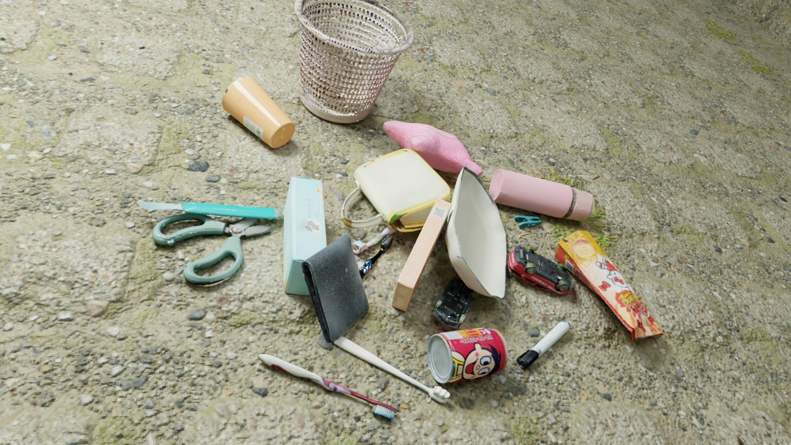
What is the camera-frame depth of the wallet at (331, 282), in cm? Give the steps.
Opposite edges: (322, 248), (345, 332)
Actual size across the view ≈ 11.8 cm
Size in the image = √((345 − 322)² + (332 − 248)²) = 87 px
Focal length ≈ 570 px
Distance from the camera = focal length × actual size / size in the image = 570 × 11.8 / 87 = 77.3 cm
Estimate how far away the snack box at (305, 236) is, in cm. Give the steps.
Opposite edges: (304, 177), (305, 295)
Actual size across the view ≈ 17.5 cm
Size in the image = √((305 − 304)² + (295 − 177)²) = 118 px
Distance from the camera = focal length × actual size / size in the image = 570 × 17.5 / 118 = 84.5 cm
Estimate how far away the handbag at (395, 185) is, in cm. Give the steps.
Opposite edges: (347, 196), (450, 195)
Actual size across the view ≈ 17.3 cm
Size in the image = √((450 − 347)² + (196 − 195)²) = 103 px
Distance from the camera = focal length × actual size / size in the image = 570 × 17.3 / 103 = 95.7 cm
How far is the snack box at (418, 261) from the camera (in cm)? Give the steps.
Opposite edges: (443, 200), (396, 308)
Actual size across the view ≈ 17.6 cm
Size in the image = √((443 − 396)² + (308 − 200)²) = 118 px
Distance from the camera = focal length × actual size / size in the image = 570 × 17.6 / 118 = 85.0 cm
